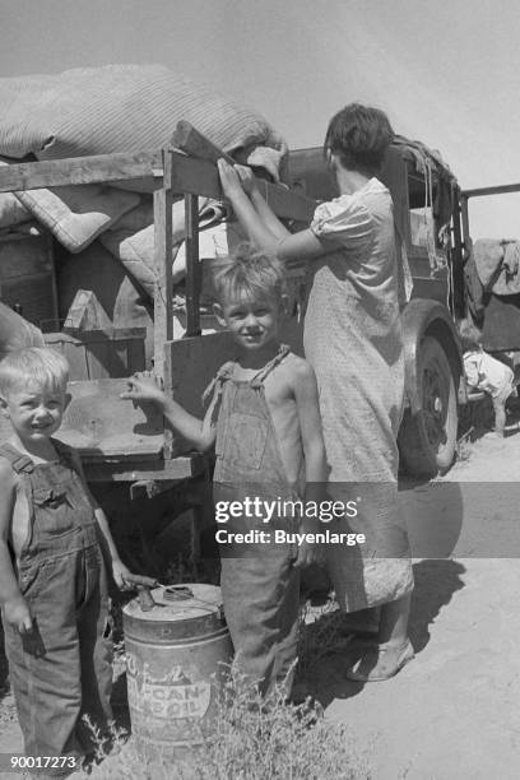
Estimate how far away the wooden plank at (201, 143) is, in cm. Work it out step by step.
Edge pixels: (179, 120), (233, 164)
Actual span: about 22.5 cm
Span in the image = sqrt((233 - 179)^2 + (164 - 120)^2) = 70 px
Focal length: about 880 px
Distance = focal length * actual span / span in the image = 880 * 22.5 / 70 = 282.9 cm
